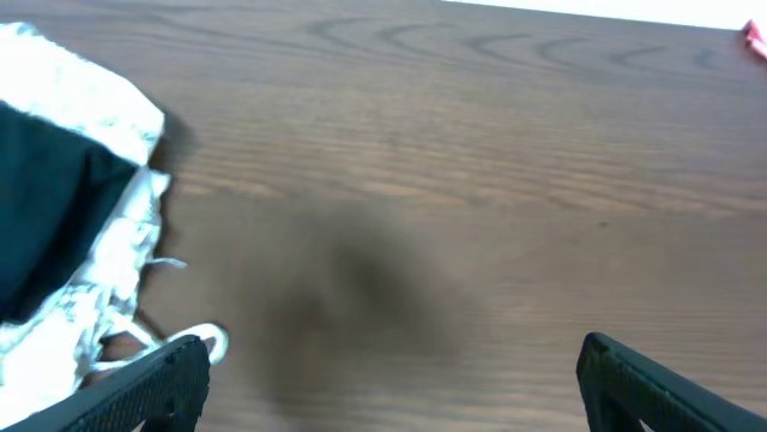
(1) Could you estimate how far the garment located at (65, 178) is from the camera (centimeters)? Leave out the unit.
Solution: 21.4
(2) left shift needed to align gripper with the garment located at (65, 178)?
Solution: yes
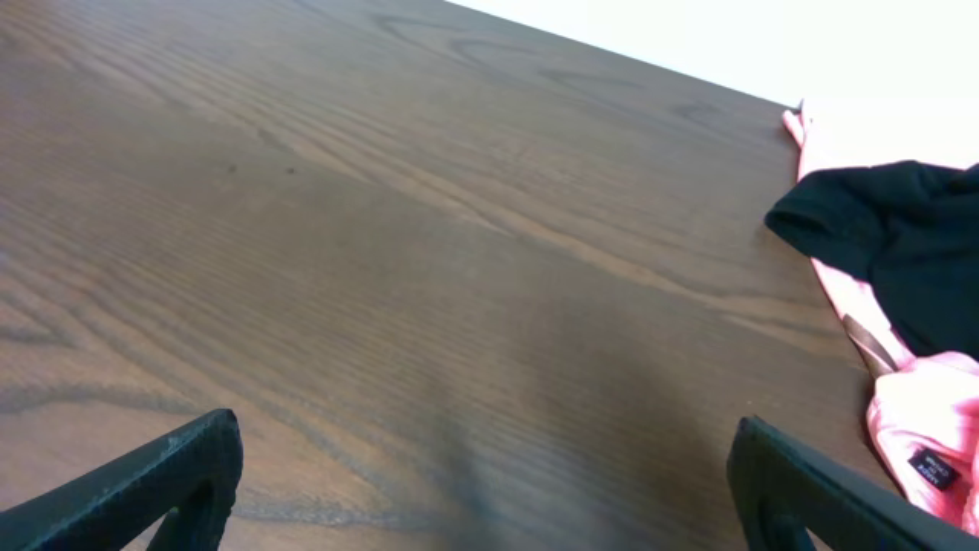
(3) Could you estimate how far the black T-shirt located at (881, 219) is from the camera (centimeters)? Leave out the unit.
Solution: 34.0
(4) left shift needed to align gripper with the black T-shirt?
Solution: no
